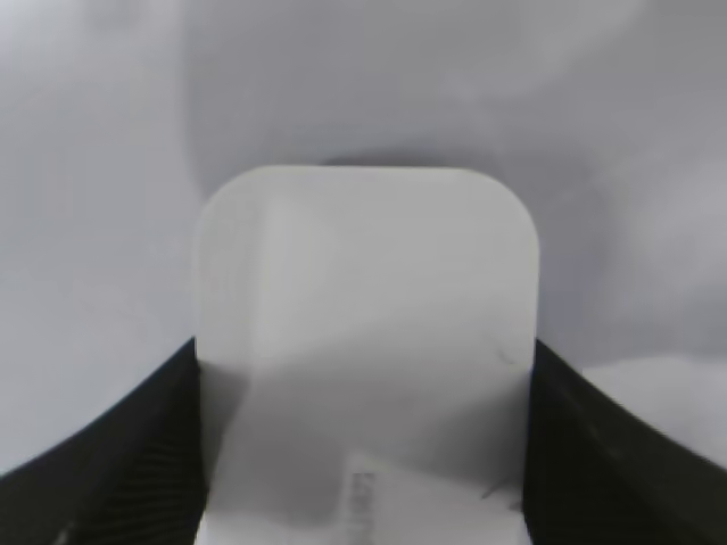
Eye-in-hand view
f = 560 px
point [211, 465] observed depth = 10.7 cm
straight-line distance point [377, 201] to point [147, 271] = 6.6 cm
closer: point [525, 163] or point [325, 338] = point [325, 338]
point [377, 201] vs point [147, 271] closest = point [377, 201]
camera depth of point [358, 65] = 11.9 cm
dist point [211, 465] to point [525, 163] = 9.1 cm
